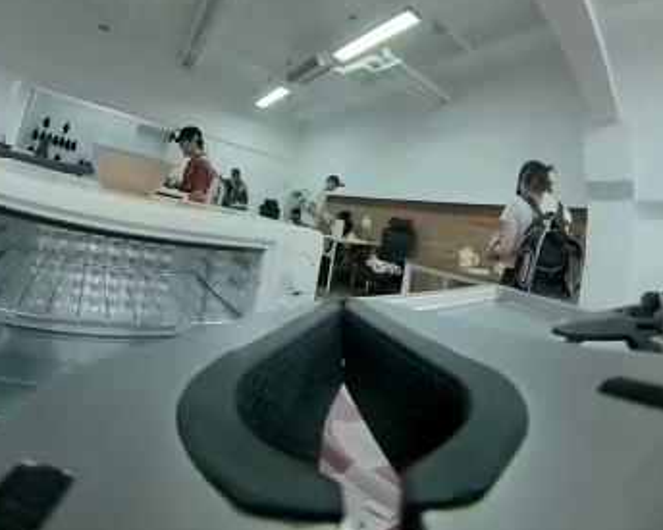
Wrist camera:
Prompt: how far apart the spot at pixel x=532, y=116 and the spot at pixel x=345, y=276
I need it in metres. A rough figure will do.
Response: 3.59 m

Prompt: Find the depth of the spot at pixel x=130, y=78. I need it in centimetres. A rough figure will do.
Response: 408 cm

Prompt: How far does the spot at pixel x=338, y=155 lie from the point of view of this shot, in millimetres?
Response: 5037 mm

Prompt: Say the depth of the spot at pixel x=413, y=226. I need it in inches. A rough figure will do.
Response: 150 in

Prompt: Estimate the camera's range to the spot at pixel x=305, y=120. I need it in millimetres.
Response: 5812 mm

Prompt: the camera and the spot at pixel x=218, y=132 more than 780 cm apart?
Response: No

